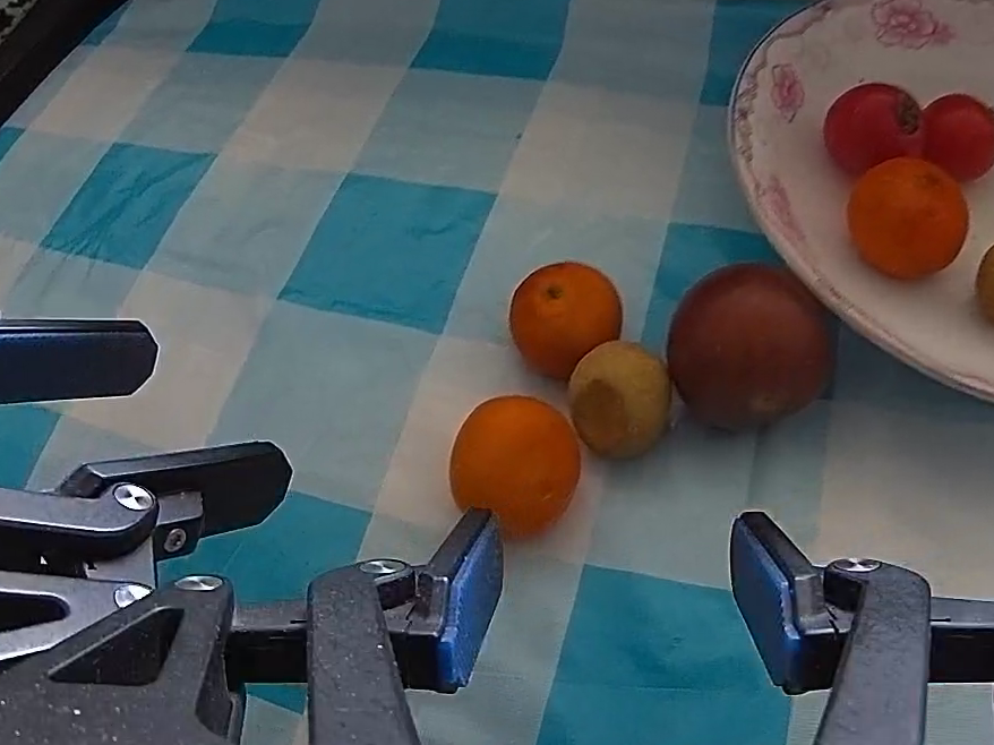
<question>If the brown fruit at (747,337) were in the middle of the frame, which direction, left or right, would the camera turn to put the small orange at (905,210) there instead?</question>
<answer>right</answer>
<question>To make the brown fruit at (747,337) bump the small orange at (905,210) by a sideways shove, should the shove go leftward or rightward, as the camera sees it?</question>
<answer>rightward</answer>
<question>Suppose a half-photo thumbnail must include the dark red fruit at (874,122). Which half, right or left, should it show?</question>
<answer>right</answer>
